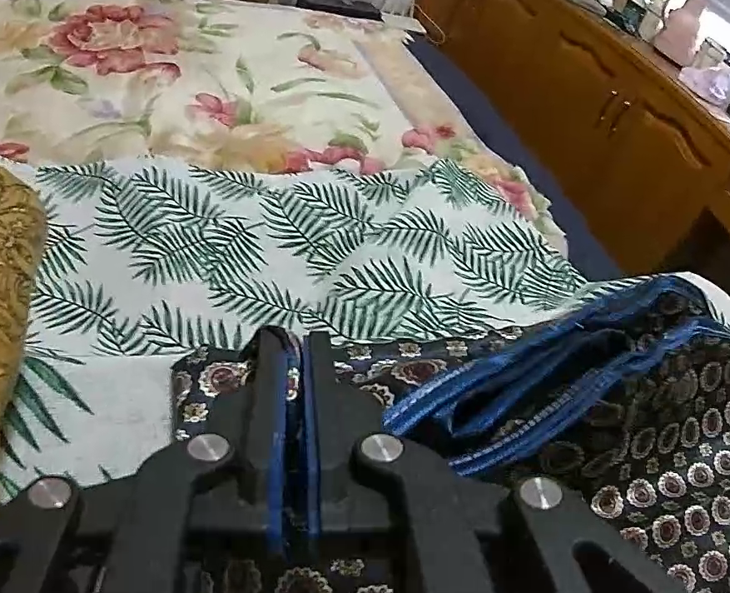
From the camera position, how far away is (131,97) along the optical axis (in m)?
0.71

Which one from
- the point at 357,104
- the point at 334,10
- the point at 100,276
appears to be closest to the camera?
the point at 100,276

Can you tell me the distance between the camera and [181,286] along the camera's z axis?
0.50 meters

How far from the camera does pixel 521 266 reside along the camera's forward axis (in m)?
0.64

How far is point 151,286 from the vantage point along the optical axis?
0.48 meters

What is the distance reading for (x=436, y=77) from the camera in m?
1.15

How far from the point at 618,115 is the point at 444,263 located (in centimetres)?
103.6

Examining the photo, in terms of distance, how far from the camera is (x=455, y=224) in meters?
0.64

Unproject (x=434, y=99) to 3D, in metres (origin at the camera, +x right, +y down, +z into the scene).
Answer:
(0.159, -0.423, 1.054)

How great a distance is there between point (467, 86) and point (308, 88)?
0.48 m

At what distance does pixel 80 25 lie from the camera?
800mm

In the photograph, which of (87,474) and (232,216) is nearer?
(87,474)

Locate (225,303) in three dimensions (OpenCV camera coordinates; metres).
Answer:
(-0.140, 0.009, 0.502)

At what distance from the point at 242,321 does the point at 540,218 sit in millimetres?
593

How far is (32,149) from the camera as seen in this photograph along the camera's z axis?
0.57m

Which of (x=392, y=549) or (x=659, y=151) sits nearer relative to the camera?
(x=392, y=549)

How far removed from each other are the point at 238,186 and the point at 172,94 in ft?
0.87

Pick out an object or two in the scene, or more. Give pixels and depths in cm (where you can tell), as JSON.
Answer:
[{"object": "wooden cabinet", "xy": [593, 75], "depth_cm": 131.8}, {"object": "palm-leaf cloth", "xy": [261, 242], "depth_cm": 58.0}, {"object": "floral blanket", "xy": [135, 75], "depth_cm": 75.5}, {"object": "dark garment", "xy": [676, 450]}]
